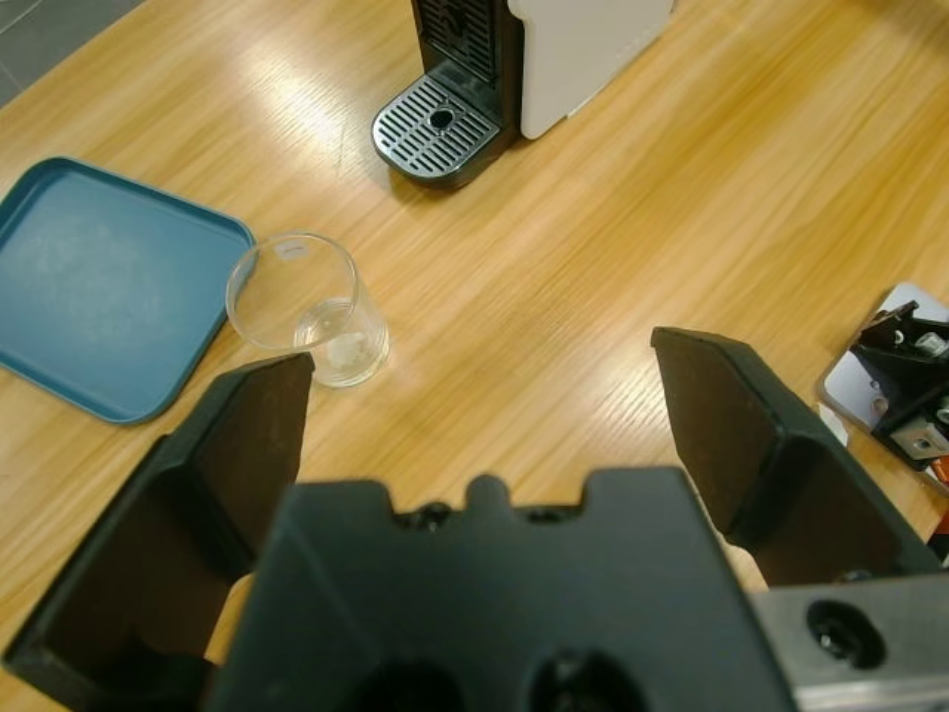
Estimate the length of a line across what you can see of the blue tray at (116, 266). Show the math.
True size ~ 17.7 cm
Edge pixels: (61, 396), (140, 185)
Apparent size = sqrt((140 - 61)**2 + (396 - 185)**2) = 225 px
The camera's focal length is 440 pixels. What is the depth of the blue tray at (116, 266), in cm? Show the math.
Distance = focal length * true size / apparent size = 440 * 17.7 / 225 = 34.6 cm
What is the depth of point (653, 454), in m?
0.288
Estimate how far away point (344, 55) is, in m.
0.389
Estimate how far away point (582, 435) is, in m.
0.293
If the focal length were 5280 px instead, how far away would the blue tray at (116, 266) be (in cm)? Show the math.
Distance = focal length * true size / apparent size = 5280 * 17.7 / 225 = 415.4 cm
